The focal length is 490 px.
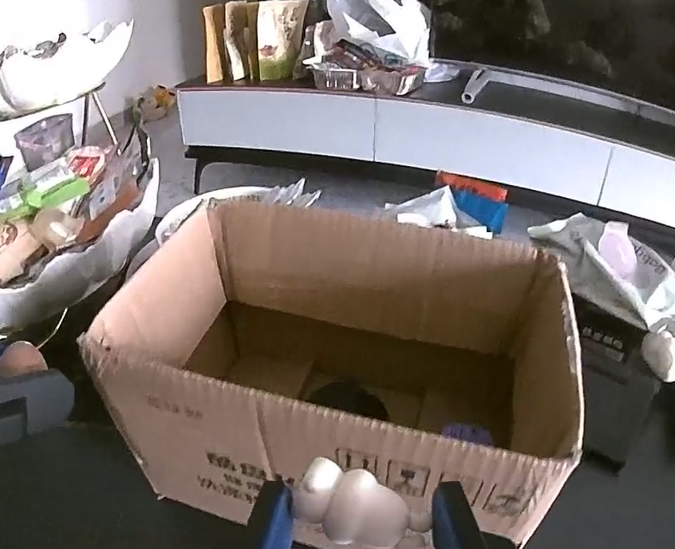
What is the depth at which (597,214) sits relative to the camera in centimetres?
123.5

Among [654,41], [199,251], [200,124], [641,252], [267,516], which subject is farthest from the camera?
[200,124]

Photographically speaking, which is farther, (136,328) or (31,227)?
(31,227)

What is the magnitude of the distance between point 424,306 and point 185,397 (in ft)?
0.521

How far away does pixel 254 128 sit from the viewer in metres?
1.466

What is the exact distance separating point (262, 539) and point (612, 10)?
1.596 m

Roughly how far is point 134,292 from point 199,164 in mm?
1469

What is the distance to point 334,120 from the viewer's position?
1.365m

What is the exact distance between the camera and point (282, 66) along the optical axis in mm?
1430

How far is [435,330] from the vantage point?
0.302m

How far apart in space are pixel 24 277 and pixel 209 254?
0.631 feet

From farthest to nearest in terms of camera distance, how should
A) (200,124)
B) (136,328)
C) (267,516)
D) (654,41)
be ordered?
(200,124), (654,41), (136,328), (267,516)

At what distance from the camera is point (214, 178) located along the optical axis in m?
1.753

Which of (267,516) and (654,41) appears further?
(654,41)

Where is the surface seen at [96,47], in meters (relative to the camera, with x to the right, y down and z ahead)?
(-0.230, -0.228, 0.396)

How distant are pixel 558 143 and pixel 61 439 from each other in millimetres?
1253

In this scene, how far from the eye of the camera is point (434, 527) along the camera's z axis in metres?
0.102

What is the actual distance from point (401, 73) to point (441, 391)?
3.725ft

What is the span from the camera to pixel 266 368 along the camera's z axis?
381mm

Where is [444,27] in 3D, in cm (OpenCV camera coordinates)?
(31.4, -78.4, 137.1)

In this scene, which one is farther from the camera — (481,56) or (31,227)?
(481,56)

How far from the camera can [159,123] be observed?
2570 millimetres

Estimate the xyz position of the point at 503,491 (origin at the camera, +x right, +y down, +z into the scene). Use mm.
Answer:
(65, 83, 170)
